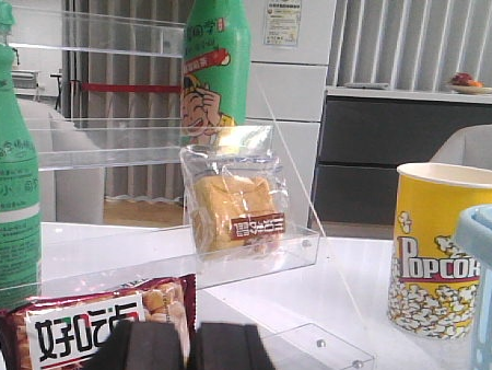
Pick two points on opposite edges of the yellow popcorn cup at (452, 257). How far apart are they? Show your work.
Real size ≈ 19.4 cm
Edge pixels: (445, 338), (460, 166)
Apparent size = √((460 - 445)² + (338 - 166)²) = 173 px
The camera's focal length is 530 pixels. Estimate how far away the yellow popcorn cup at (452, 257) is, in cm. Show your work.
Depth = focal length · real size / apparent size = 530 · 19.4 / 173 = 59.4 cm
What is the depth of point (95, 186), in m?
1.438
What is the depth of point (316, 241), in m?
0.521
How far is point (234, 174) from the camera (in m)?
0.495
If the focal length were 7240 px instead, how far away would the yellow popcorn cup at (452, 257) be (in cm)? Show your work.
Depth = focal length · real size / apparent size = 7240 · 19.4 / 173 = 811.9 cm
